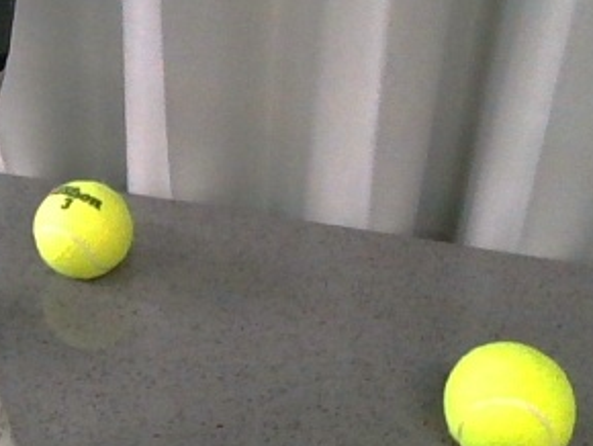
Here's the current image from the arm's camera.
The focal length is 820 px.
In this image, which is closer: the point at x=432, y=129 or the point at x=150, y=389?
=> the point at x=150, y=389
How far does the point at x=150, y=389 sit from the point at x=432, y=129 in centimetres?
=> 29.6 cm
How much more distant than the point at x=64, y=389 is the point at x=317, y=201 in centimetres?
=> 19.4 cm
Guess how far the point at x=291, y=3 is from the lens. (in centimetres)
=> 60.9 cm
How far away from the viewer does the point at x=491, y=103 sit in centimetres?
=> 60.9 cm
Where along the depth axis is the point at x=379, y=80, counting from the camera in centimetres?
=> 59.0 cm
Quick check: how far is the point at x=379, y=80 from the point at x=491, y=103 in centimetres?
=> 8.6 cm
